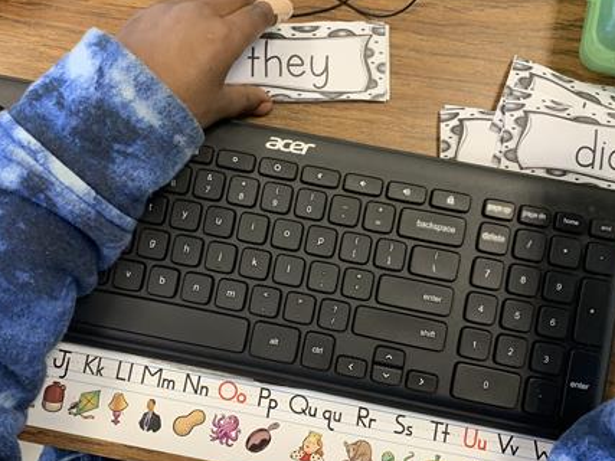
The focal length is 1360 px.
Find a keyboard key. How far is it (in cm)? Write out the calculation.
Position in the image: (163, 321)
Opposite edges: (77, 306), (247, 336)
Apparent size = sqrt((247 - 77)^2 + (336 - 306)^2) = 173 px
Real size: about 9.4 cm
Distance from the camera = focal length * real size / apparent size = 1360 * 9.4 / 173 = 73.9 cm
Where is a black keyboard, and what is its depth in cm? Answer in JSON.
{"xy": [366, 274], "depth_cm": 73.2}
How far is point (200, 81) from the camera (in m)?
0.74
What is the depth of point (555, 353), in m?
0.72
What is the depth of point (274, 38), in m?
0.78
